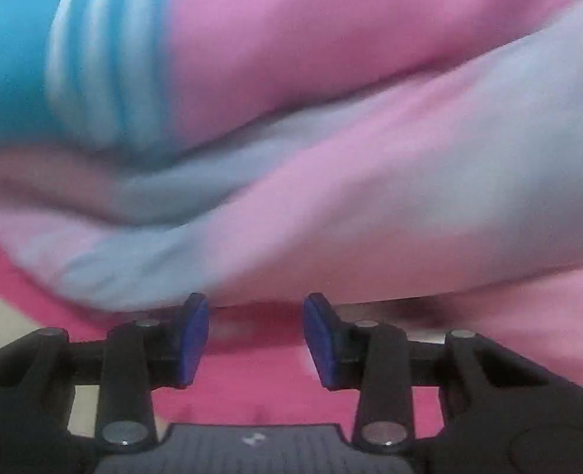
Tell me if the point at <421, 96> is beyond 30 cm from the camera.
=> nope
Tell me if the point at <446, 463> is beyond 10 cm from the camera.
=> nope
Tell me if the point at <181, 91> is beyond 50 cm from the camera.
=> nope
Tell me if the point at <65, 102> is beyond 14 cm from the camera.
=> yep
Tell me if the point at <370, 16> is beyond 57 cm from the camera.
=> nope
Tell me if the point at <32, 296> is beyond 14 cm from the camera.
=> yep
